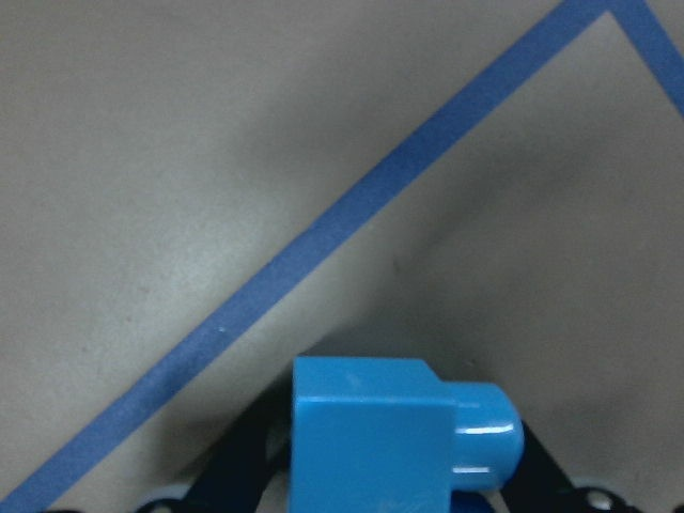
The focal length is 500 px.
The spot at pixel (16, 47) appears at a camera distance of 0.125m.
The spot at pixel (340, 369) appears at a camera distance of 0.130m.
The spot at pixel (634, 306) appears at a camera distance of 0.148m.
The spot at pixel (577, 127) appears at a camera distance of 0.140m.
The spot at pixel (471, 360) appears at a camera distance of 0.146m.
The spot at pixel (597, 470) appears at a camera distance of 0.154m.
